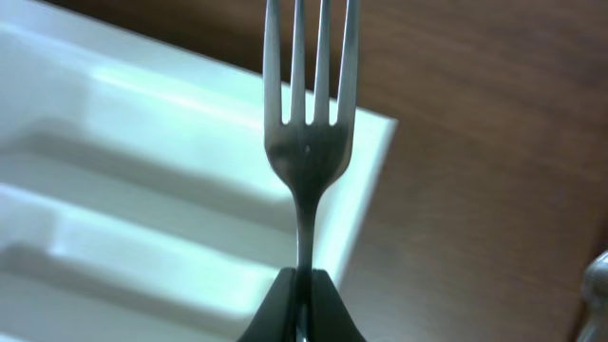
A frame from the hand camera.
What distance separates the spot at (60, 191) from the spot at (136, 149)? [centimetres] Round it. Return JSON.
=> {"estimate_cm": 7}
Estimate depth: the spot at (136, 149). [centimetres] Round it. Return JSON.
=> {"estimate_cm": 25}
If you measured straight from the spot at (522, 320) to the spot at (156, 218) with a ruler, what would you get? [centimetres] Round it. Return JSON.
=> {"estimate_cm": 32}
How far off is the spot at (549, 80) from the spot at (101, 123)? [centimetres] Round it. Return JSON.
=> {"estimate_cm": 36}
